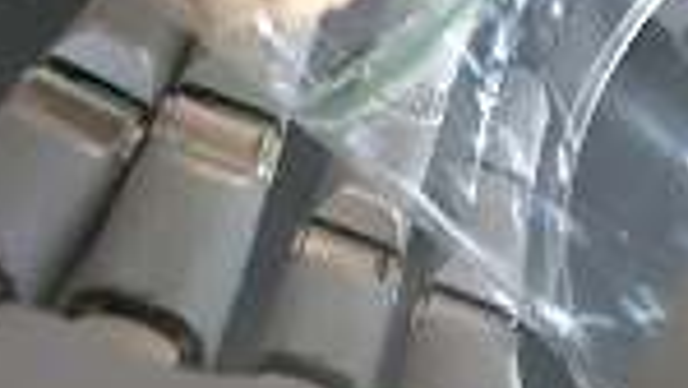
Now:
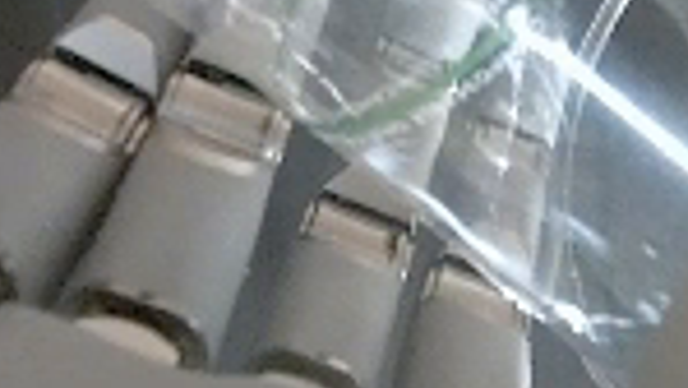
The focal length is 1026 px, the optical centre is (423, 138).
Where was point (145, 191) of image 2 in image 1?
moved
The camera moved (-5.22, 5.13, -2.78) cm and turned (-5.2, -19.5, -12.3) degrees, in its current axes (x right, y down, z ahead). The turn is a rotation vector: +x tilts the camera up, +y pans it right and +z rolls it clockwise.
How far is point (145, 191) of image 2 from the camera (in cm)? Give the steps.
Match in image 1: it moved, so can't triangulate
Depth ≈ 11.0 cm
